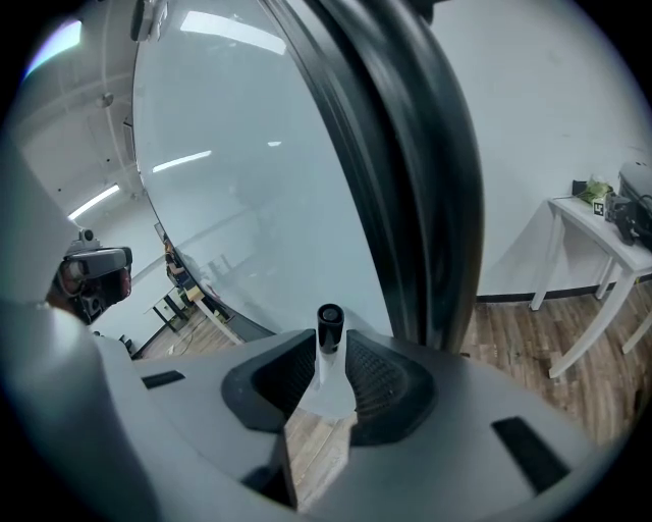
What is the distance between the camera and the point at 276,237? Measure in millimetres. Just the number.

97

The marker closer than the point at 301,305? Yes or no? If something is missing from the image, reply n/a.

Yes.

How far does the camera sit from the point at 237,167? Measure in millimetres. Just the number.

80

